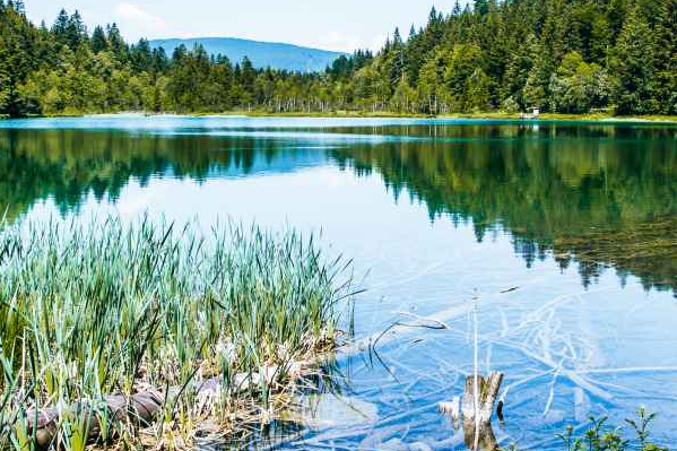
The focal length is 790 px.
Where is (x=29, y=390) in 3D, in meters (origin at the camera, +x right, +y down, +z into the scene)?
(-3.00, 1.59, 8.23)

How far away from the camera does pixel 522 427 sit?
27.7 ft

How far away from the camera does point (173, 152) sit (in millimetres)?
49908

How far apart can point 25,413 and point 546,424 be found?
5084mm

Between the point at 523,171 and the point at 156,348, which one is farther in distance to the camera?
the point at 523,171

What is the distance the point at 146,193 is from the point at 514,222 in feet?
43.0

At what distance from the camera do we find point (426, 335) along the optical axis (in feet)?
39.9

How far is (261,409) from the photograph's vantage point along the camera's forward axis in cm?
915

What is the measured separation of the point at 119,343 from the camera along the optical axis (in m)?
8.39

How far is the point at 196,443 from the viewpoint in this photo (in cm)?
831

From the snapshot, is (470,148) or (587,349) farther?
(470,148)

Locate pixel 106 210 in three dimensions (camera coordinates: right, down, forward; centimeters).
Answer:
(-662, -49, 2343)

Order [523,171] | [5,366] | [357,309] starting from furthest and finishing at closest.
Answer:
[523,171] > [357,309] > [5,366]

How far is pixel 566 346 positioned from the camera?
442 inches

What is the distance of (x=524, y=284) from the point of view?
49.0 ft

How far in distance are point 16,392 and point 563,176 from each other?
1169 inches

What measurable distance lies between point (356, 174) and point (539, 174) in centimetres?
831

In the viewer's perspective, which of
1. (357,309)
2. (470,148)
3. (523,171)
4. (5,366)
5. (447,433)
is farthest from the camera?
(470,148)

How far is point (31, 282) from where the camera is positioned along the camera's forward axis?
9104 mm

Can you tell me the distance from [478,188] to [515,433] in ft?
75.3

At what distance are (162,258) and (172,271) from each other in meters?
0.88

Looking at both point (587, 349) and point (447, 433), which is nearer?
point (447, 433)

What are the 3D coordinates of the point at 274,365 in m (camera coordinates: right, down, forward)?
(-0.75, 1.66, 9.82)
